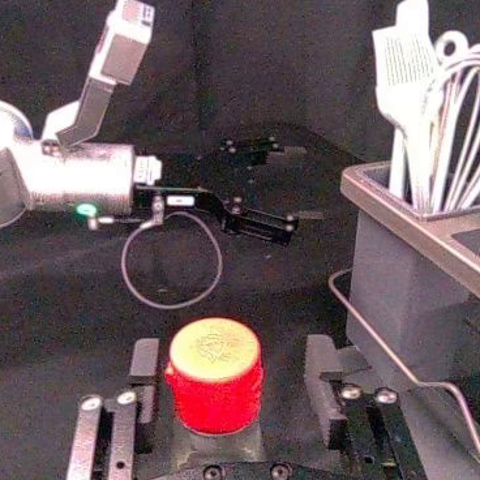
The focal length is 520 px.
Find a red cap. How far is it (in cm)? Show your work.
Location: (215, 369)
Edge pixels: (214, 318), (214, 433)
Span in pixels = 433 - 318 = 115 px
Actual span ≈ 3.5 cm
Distance = focal length × actual span / span in pixels = 520 × 3.5 / 115 = 15.8 cm
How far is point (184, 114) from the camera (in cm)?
86.7
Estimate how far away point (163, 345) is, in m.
0.41
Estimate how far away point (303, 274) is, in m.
0.49
